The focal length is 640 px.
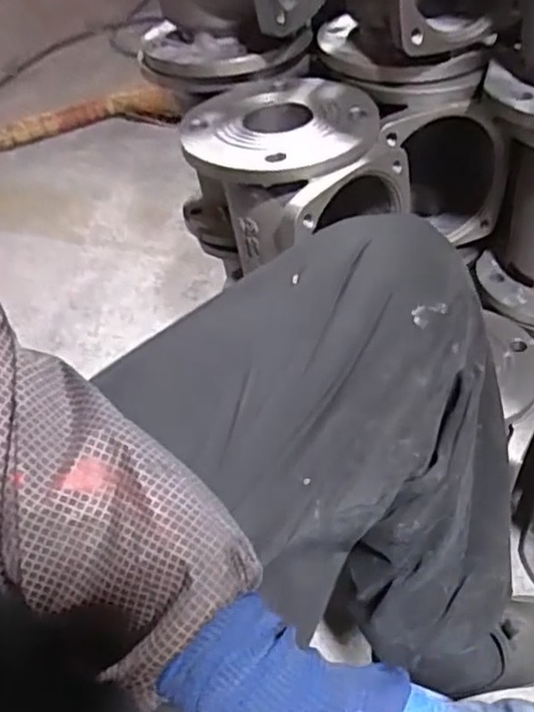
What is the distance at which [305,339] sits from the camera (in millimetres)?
336

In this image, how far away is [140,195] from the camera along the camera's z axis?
1415 mm

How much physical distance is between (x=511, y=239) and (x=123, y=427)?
559 millimetres

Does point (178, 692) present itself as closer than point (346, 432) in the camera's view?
Yes

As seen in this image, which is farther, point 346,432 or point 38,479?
point 346,432

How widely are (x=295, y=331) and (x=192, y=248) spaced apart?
92.1 cm

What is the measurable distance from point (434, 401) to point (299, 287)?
0.297 feet

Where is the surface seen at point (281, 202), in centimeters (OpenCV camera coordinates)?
(1.6, -12.7, 59.2)

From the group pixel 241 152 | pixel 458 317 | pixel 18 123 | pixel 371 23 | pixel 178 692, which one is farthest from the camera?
pixel 18 123

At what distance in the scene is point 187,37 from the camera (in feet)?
2.40

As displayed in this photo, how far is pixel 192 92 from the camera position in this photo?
0.75m

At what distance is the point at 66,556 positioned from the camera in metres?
0.27

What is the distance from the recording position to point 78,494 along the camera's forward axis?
0.888ft

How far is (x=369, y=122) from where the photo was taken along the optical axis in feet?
1.98

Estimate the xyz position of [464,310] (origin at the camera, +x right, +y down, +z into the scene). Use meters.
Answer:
(0.101, -0.021, 0.326)

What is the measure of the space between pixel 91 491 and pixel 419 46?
0.51 meters

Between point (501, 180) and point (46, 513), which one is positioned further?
point (501, 180)

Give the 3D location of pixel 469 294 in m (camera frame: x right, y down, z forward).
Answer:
(0.104, -0.029, 0.328)

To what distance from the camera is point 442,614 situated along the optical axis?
46.9 centimetres

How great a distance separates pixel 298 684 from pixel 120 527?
0.318 feet

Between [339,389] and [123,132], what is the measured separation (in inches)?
56.61

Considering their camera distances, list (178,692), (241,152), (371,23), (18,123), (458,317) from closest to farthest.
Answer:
(178,692) → (458,317) → (241,152) → (371,23) → (18,123)

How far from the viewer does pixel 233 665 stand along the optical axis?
244mm
